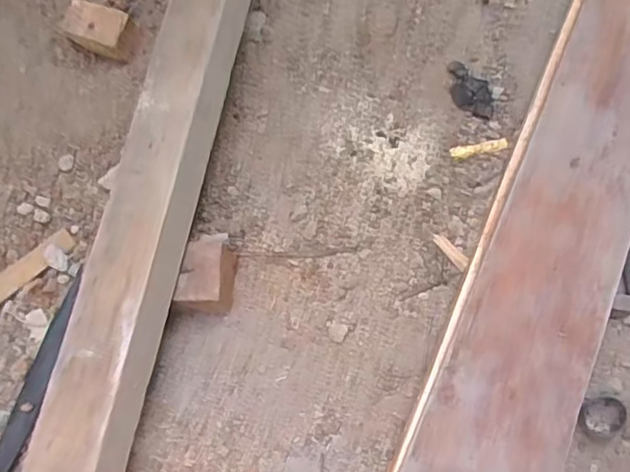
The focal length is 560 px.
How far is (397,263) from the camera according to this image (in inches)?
21.03

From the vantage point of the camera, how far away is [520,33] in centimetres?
61.5

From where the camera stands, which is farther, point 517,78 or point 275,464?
point 517,78

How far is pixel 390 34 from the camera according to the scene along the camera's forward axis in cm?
64.2

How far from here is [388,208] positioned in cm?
56.2

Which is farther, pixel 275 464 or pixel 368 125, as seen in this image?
pixel 368 125

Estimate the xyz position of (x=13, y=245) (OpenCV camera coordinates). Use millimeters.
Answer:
(-283, 14, 590)

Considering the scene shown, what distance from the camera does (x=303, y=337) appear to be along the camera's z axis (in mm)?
517

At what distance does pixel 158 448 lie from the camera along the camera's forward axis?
490 millimetres

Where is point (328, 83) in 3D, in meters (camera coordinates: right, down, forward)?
(0.018, -0.159, 0.631)

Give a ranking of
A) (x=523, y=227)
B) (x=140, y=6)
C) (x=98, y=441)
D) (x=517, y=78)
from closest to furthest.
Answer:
(x=98, y=441)
(x=523, y=227)
(x=517, y=78)
(x=140, y=6)

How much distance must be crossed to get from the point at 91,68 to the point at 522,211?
481 mm

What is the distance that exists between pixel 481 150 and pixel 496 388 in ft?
0.837

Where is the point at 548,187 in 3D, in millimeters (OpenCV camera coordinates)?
(211, -44, 491)

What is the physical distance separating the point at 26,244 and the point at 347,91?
35.3 centimetres

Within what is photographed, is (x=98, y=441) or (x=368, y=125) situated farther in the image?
(x=368, y=125)

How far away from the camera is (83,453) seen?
0.429 meters

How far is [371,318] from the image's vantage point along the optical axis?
51.5 centimetres

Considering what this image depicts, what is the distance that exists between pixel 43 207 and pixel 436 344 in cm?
40.7

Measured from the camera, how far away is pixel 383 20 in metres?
0.654

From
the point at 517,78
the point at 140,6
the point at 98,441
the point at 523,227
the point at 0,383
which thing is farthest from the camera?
the point at 140,6

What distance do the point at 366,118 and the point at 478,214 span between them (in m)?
0.157

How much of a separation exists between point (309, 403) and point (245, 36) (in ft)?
1.342
